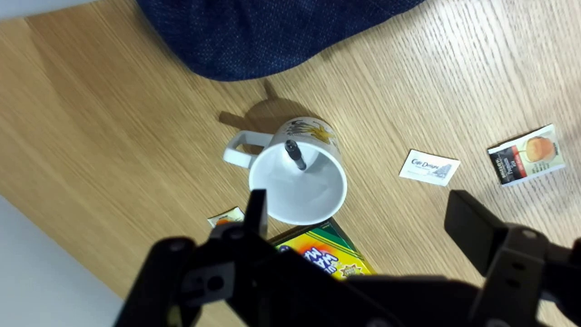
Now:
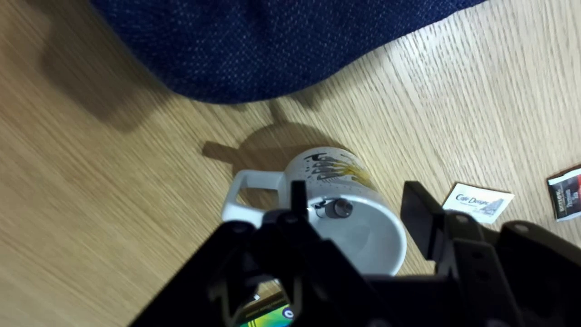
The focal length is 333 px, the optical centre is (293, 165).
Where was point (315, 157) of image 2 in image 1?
[293, 122]
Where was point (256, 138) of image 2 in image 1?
[256, 109]
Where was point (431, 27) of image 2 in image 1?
[377, 28]
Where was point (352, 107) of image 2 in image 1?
[324, 87]
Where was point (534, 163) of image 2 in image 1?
[474, 135]
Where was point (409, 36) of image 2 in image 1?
[361, 34]
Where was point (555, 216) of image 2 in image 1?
[500, 182]
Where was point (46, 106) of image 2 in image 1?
[118, 84]
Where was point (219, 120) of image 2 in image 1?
[230, 95]
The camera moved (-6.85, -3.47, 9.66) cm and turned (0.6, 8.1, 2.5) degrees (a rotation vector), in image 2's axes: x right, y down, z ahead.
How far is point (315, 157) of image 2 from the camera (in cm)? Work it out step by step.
Match in image 1: (293, 122)
Lens distortion: small
Without the rotation = (293, 122) rotated by (-0.6, -8.1, -2.5) degrees = (244, 126)
Parallax in x = 244 − 315 = -71 px
Pixels from centre = 244 − 293 = -49 px
Depth = (focal length × move right − pixels from centre × move ahead) ÷ parallax = (333 × (-6.85) − (-49) × 9.66) ÷ (-71) = (-2281.05 − (-473.34)) ÷ (-71) = -1807.71 ÷ (-71) = 25.5 cm
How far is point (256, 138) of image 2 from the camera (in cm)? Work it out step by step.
Match in image 1: (256, 109)
Lens distortion: small
Without the rotation = (256, 109) rotated by (-0.6, -8.1, -2.5) degrees = (205, 114)
Parallax in x = 205 − 256 = -51 px
Pixels from centre = 205 − 293 = -88 px
Depth = (focal length × move right − pixels from centre × move ahead) ÷ parallax = (333 × (-6.85) − (-88) × 9.66) ÷ (-51) = (-2281.05 − (-850.08)) ÷ (-51) = -1430.97 ÷ (-51) = 28.1 cm
